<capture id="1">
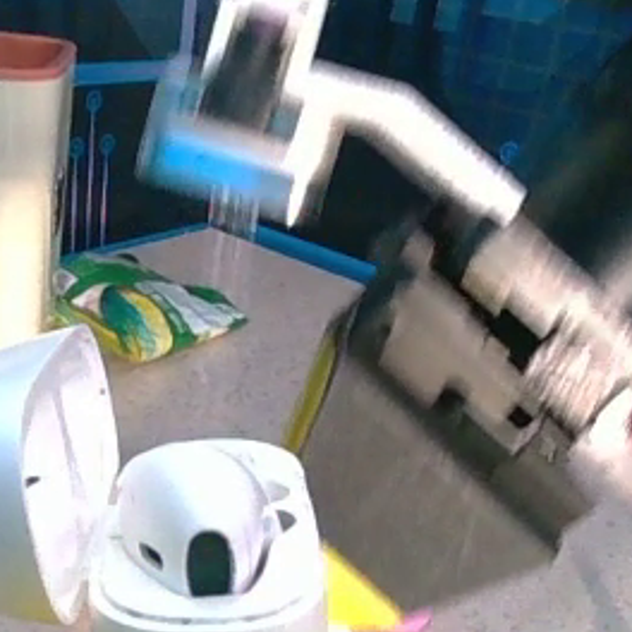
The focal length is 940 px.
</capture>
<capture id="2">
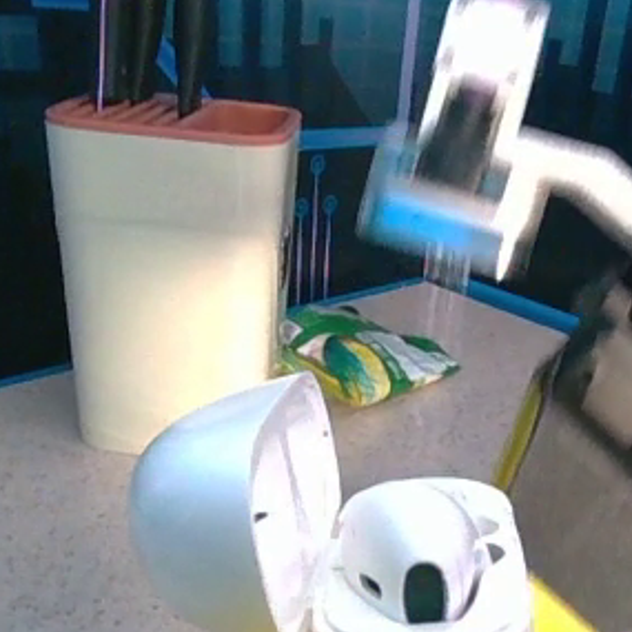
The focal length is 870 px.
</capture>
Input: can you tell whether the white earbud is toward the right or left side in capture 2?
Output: right
